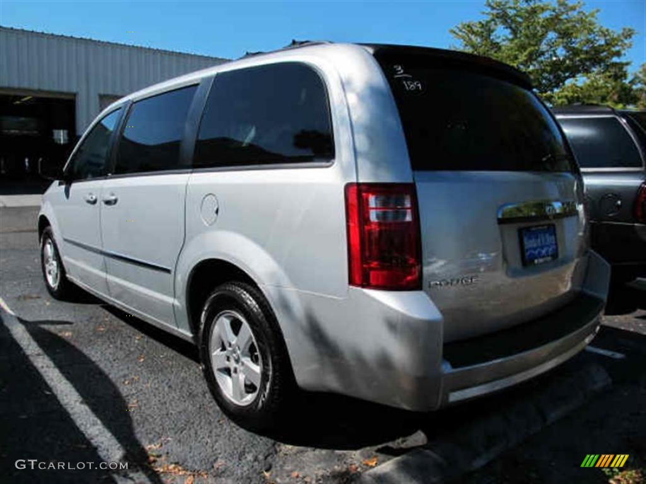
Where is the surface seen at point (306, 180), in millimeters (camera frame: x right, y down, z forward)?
(-75, -276, 2734)

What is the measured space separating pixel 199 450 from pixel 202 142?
1.67m

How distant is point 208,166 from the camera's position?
338 centimetres

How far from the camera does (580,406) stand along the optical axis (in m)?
3.57

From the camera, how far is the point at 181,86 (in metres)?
3.86

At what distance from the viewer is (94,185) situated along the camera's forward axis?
15.2 feet

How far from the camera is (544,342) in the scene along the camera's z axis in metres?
2.85

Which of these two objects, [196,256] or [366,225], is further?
[196,256]

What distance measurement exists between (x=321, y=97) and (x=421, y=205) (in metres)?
0.72

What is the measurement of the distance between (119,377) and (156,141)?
5.04ft

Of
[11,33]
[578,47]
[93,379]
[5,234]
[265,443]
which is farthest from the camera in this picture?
[578,47]

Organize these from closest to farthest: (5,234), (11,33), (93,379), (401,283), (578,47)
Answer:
(401,283) → (93,379) → (5,234) → (11,33) → (578,47)

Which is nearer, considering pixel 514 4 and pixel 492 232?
pixel 492 232

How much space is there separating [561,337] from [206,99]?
2316 mm

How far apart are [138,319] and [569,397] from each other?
134 inches

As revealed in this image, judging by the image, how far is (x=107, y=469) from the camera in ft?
9.20

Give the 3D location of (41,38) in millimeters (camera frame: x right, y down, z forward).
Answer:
(-8409, -6106, 18219)

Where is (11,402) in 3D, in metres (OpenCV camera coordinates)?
(-1.78, 0.92, 3.47)

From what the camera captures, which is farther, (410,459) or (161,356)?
(161,356)

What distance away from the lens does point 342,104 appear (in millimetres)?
2678

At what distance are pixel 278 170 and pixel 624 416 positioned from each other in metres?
2.42

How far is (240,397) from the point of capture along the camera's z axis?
3.18m

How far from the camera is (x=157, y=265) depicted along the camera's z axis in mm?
3760
